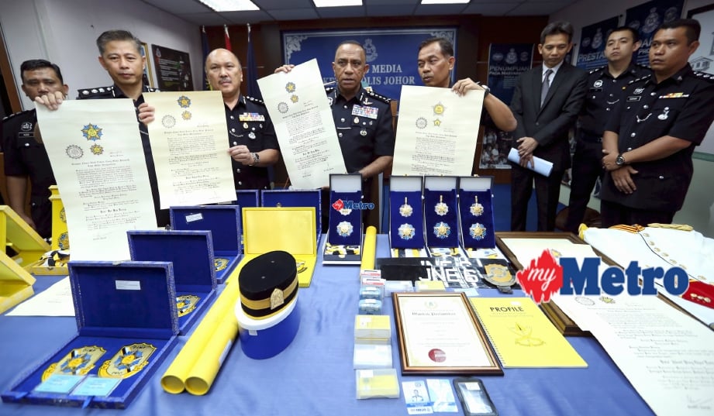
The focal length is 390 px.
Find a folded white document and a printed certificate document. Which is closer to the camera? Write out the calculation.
Folded white document: pixel (536, 164), depth ≈ 194.9 cm
Printed certificate document: pixel (99, 174), depth ≈ 129.5 cm
Depths: 129.5 < 194.9
Answer: printed certificate document
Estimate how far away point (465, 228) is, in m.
1.440
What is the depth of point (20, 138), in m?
1.972
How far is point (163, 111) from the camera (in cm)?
142.1
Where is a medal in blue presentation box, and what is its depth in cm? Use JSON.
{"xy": [184, 266], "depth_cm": 117.1}
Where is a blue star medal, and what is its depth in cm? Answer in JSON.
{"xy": [75, 362], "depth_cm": 90.4}
